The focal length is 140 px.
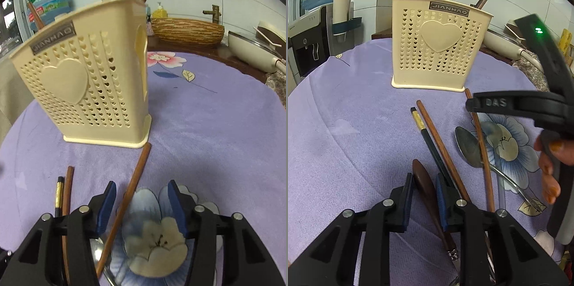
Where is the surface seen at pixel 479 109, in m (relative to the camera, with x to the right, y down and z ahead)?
(0.045, -0.031, 0.118)

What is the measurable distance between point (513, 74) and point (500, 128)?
0.320 m

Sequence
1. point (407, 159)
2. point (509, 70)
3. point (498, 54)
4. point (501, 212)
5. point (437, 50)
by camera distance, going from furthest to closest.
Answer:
1. point (498, 54)
2. point (509, 70)
3. point (437, 50)
4. point (407, 159)
5. point (501, 212)

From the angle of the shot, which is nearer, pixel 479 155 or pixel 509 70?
pixel 479 155

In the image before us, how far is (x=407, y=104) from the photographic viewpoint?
19.0 centimetres

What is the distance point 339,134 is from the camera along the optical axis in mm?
142

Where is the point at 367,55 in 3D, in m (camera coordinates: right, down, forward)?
(-0.170, -0.238, 0.282)

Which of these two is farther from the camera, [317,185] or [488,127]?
[488,127]

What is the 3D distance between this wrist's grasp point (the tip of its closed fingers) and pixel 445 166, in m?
0.028

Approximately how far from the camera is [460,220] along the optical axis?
67mm

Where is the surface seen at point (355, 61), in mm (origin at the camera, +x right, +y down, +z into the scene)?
(-189, -209, 259)

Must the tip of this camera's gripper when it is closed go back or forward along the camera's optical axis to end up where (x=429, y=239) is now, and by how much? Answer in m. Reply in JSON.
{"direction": "back", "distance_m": 0.032}

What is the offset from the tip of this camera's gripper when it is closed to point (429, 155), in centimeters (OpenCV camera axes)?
(0.6, -2.1, 1.8)

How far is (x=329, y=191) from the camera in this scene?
0.102 m

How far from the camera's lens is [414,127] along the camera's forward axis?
0.549 ft

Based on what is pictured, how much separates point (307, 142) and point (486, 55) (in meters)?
0.612

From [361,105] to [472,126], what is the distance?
0.165 metres

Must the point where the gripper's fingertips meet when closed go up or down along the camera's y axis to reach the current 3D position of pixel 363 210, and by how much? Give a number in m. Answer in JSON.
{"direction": "down", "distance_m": 0.028}

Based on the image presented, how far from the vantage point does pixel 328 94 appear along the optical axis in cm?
17.9

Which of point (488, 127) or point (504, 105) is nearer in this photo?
point (504, 105)

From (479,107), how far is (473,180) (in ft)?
0.253

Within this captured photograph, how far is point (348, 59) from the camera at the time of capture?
0.266m

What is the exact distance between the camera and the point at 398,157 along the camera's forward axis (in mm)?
140

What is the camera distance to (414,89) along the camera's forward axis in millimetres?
215

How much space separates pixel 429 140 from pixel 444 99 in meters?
0.093

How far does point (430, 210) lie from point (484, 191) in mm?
63

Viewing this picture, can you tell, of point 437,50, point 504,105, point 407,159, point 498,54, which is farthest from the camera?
point 498,54
